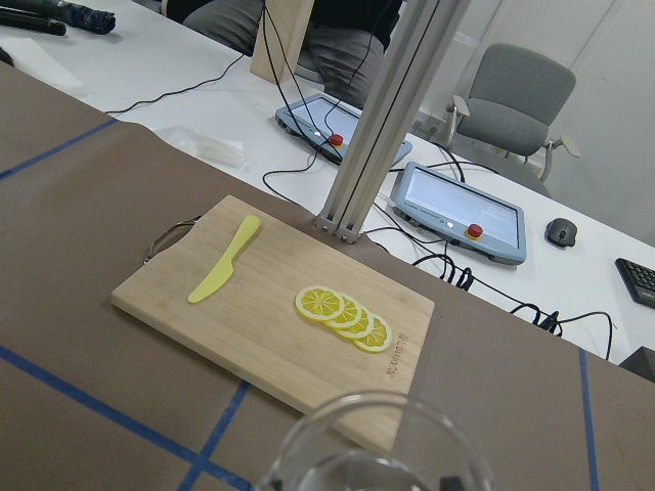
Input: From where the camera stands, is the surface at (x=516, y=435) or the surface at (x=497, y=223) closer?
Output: The surface at (x=516, y=435).
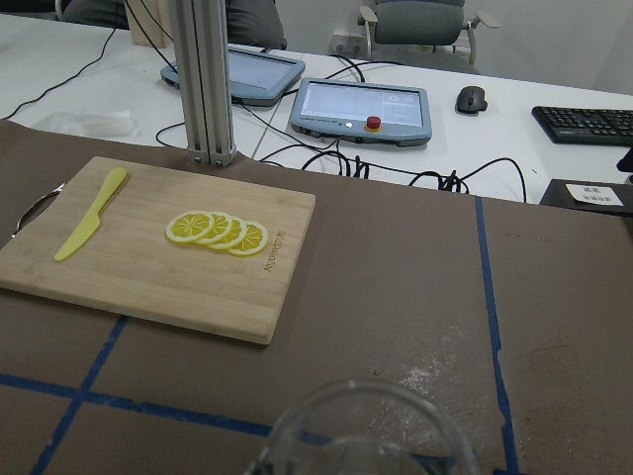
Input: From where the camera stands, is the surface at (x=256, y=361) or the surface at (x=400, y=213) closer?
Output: The surface at (x=256, y=361).
